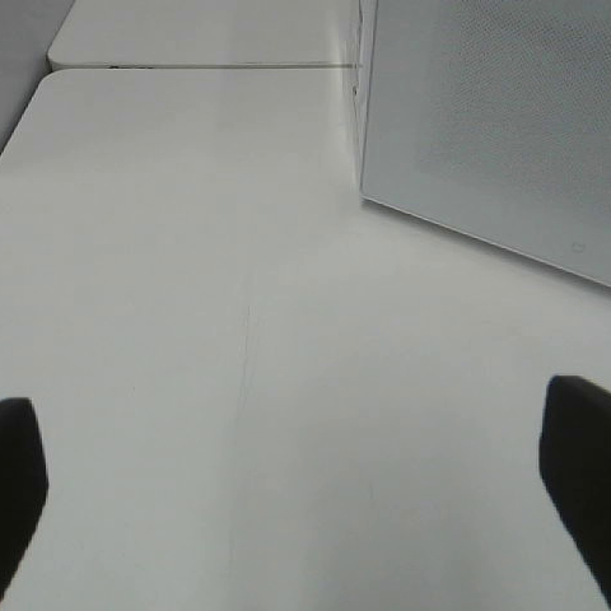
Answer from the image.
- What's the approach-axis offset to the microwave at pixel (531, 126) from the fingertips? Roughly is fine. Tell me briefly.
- The microwave: 30 cm.
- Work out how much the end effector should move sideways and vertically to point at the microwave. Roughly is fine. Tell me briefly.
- Slide 15 cm to the right and 2 cm up.
